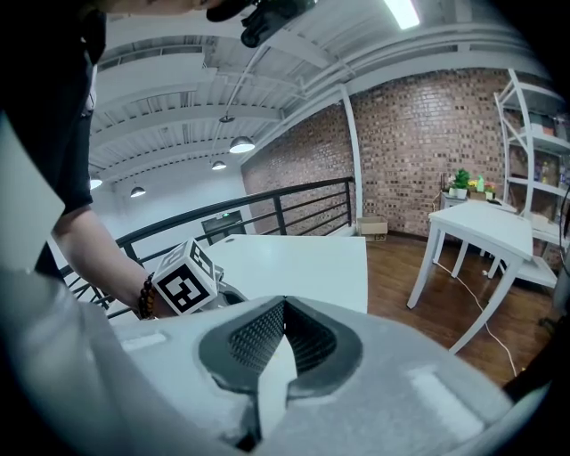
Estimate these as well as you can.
- relative depth point (219, 126) wrt point (370, 180): 0.42 m
- point (188, 127) z distance from camera: 2.27 m
- point-to-point distance point (370, 180)–point (252, 118): 2.67 m
- point (338, 223) depth from viewpoint: 2.67 m
- lens-to-point (202, 305) distance: 0.14 m
- closest to lens, point (252, 118) or point (183, 232): point (252, 118)
- d(point (219, 126), point (202, 305)): 3.40 m
